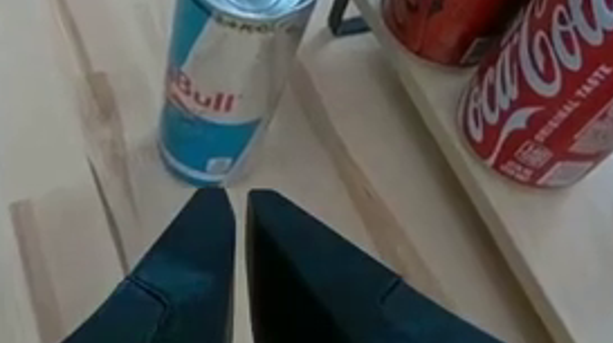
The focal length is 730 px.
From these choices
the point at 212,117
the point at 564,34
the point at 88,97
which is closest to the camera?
the point at 564,34

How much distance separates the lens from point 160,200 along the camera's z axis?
0.36m

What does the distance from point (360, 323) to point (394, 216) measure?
12.54 inches

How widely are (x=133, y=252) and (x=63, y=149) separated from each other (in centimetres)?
6.6

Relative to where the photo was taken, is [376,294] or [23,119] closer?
[376,294]

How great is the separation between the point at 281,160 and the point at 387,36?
3.29 inches

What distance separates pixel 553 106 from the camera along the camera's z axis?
0.30 metres

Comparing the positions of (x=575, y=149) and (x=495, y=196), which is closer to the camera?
(x=575, y=149)

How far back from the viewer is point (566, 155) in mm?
322

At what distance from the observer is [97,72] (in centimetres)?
38.3

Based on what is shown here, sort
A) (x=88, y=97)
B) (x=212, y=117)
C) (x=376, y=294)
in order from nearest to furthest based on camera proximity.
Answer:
(x=376, y=294)
(x=212, y=117)
(x=88, y=97)

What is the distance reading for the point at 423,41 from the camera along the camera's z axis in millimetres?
360

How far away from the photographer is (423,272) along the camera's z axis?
37.3 centimetres

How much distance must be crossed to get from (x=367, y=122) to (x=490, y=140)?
0.281ft

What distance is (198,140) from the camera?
328 millimetres

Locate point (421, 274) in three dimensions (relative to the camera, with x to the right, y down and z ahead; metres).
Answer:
(0.053, 0.049, 0.373)

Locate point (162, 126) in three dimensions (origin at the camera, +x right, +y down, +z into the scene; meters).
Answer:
(-0.069, -0.022, 0.346)

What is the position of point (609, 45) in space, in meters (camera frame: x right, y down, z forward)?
(0.103, -0.044, 0.269)

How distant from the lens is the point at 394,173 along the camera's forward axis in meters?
0.40

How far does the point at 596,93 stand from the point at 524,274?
0.303 feet

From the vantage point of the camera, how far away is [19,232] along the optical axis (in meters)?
0.33

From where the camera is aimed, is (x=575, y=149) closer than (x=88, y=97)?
Yes

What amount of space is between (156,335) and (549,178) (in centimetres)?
29.9
